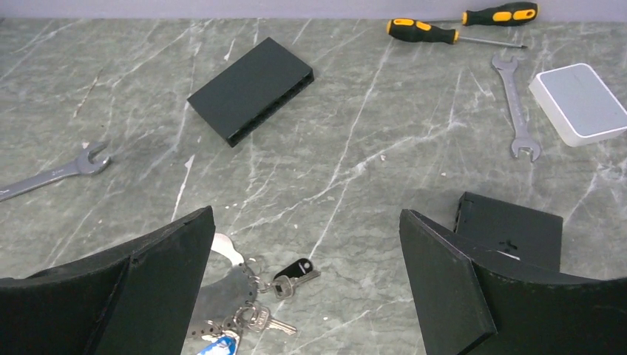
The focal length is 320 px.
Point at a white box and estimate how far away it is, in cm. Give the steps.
Pixel: (584, 110)
Edge pixels: (557, 69), (603, 139)
Size in pixels = √((603 − 557)² + (139 − 69)²) = 84 px
Physical size ≈ 10.6 cm
Distance = focal length × physical size ÷ size in pixels = 320 × 10.6 ÷ 84 = 40.4 cm
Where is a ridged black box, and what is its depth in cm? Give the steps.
Pixel: (268, 75)
Edge pixels: (209, 123), (292, 54)
Size in pixels = √((292 − 209)² + (123 − 54)²) = 108 px
Physical size ≈ 15.8 cm
Distance = focal length × physical size ÷ size in pixels = 320 × 15.8 ÷ 108 = 46.8 cm
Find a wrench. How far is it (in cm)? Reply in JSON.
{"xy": [523, 142], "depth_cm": 39.5}
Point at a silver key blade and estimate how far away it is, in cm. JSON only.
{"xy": [264, 322], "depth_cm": 34.6}
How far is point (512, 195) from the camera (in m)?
0.373
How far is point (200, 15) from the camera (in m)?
0.568
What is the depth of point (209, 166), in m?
0.437
